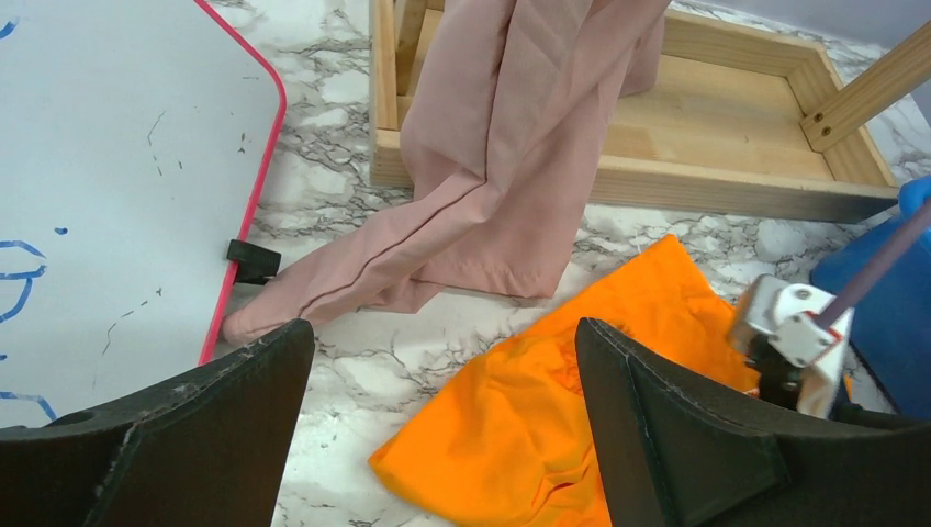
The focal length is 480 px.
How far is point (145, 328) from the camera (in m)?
0.244
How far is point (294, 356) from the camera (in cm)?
13.1
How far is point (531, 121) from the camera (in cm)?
18.9
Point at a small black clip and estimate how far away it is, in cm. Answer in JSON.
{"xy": [260, 260], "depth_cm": 29.4}
